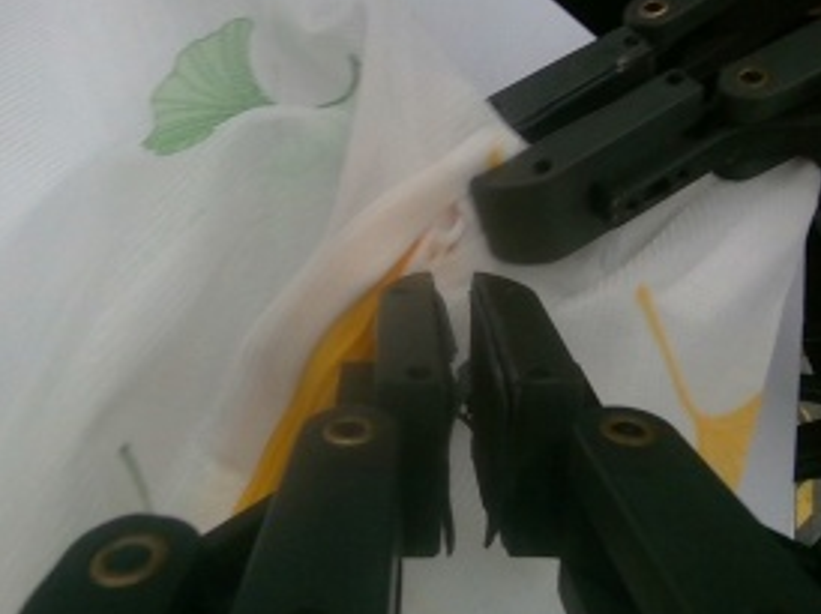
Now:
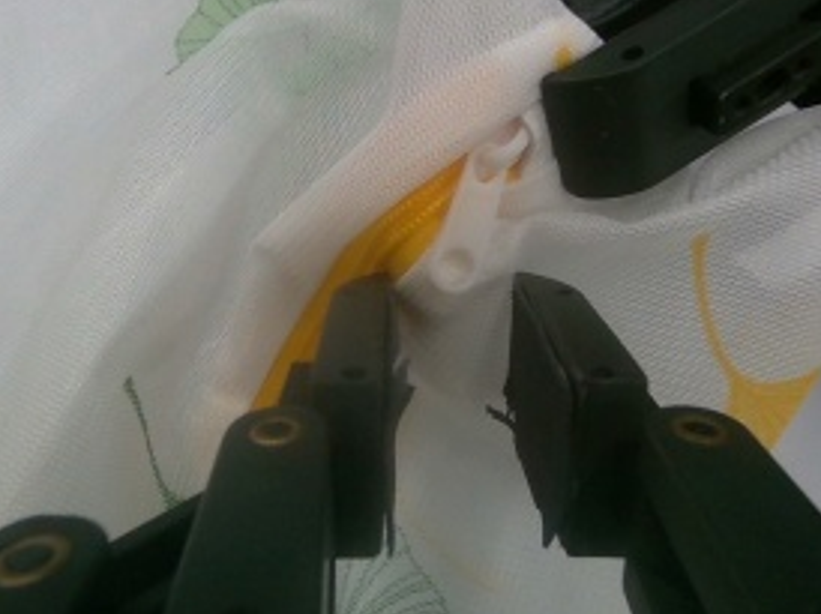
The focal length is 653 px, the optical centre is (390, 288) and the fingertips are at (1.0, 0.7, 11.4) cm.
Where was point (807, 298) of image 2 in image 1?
[729, 333]
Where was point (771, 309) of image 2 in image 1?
[707, 345]
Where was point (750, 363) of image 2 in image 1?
[702, 396]
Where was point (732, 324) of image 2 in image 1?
[673, 358]
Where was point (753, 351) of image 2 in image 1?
[701, 385]
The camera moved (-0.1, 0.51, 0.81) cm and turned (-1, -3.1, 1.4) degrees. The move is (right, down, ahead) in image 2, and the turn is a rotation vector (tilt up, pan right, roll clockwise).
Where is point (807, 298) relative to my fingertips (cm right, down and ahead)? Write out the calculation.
In image 1: (729, 333)
Lens distortion: small
With the camera's turn undone = (729, 333) rotated by (1, 3.1, -1.4) degrees = (776, 314)
Disparity in x = 776 − 807 = -31 px
Pixels from centre = 776 − 390 = 386 px
Depth = (focal length × move right − pixels from centre × move ahead) / disparity = (653 × (-0.1) − 386 × 0.81) / (-31) = (-65.3 − 312.66) / (-31) = -377.96 / (-31) = 12.2 cm
Right of the camera = (x − centre x) × depth / focal length = (807 − 390) × 12.2 / 653 = 7.8 cm
Down from the camera = (y − centre y) × depth / focal length = (298 − 288) × 12.2 / 653 = 0.2 cm
Offset = (right, down, depth) − fingertips = (7.8, 0.2, 12.2) − (1.0, 0.7, 11.4) = (6.8, -0.5, 0.8) cm
Is that point where the fingertips would close? no
